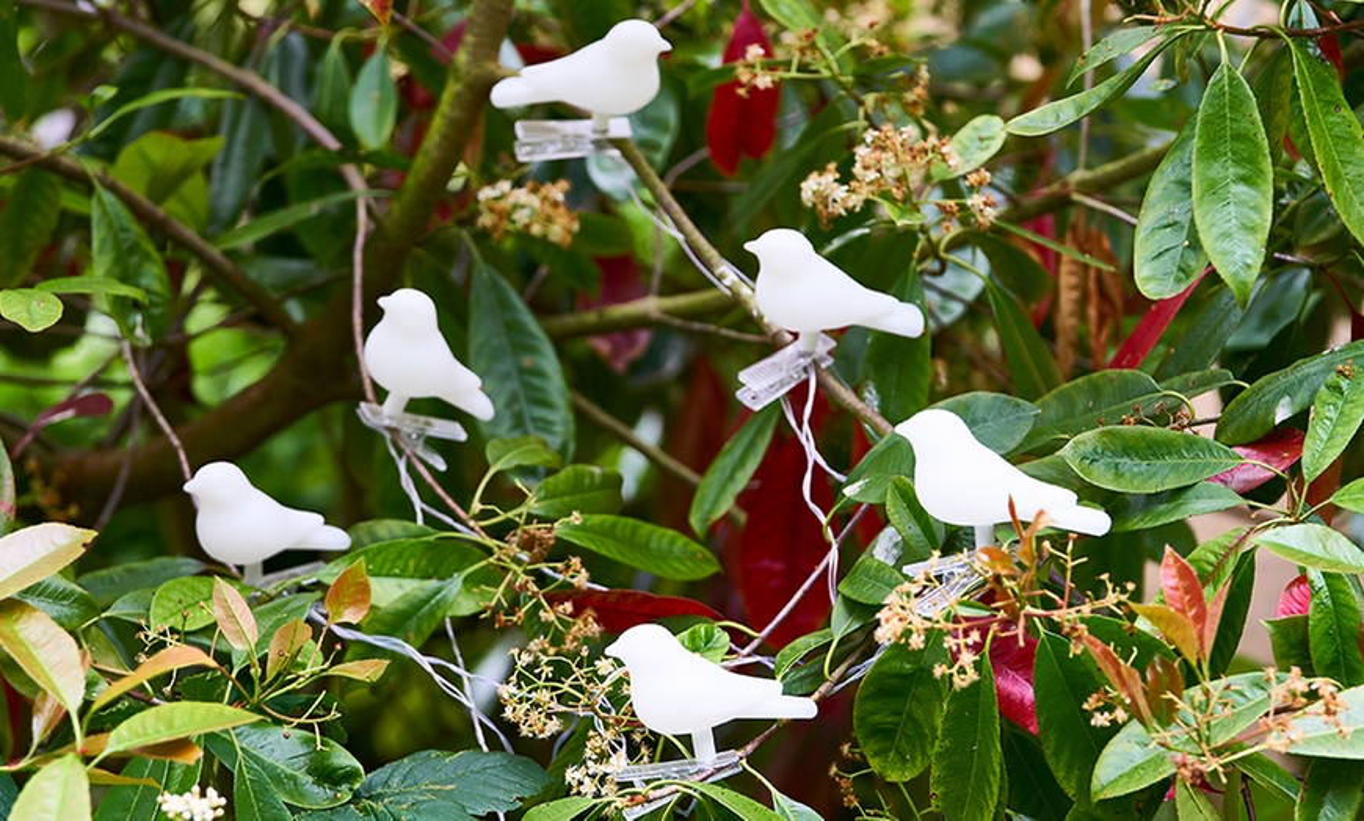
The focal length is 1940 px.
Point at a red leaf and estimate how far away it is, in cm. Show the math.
Position in the image: (783, 544)
Opposite edges: (783, 439), (783, 646)
Size in pixels = 646 - 439 = 207 px
Physical size: about 9.3 cm
Depth = focal length * physical size / size in pixels = 1940 * 9.3 / 207 = 87.2 cm
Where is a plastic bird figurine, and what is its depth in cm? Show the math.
Position in the image: (983, 481)
Opposite edges: (896, 431), (1101, 535)
Size in pixels = sqrt((1101 - 896)^2 + (535 - 431)^2) = 230 px
Physical size: about 8.1 cm
Depth = focal length * physical size / size in pixels = 1940 * 8.1 / 230 = 68.3 cm
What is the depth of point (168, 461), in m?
1.089
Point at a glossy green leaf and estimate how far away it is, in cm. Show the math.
Position in the image: (1231, 182)
Opposite edges: (1225, 63), (1244, 304)
Size in pixels = sqrt((1244 - 1225)^2 + (304 - 63)^2) = 242 px
Physical size: about 8.9 cm
Depth = focal length * physical size / size in pixels = 1940 * 8.9 / 242 = 71.3 cm
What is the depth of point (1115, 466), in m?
0.697
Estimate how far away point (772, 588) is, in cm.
87.0
